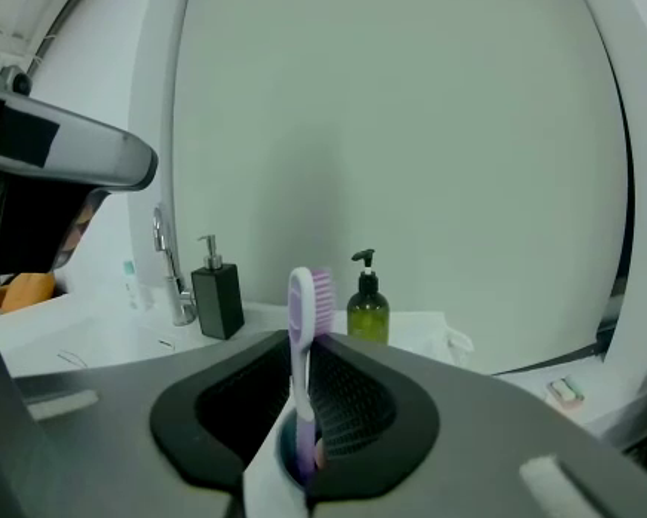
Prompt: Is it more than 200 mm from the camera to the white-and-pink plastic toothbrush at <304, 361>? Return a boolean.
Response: False

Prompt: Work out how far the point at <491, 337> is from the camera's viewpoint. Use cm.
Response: 55.8 cm.

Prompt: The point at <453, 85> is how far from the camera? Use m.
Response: 0.411 m.

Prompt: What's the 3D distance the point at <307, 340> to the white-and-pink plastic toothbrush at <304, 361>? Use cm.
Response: 1.3 cm.

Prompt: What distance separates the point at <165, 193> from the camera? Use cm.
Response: 62.8 cm.

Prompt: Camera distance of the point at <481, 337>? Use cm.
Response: 56.1 cm.

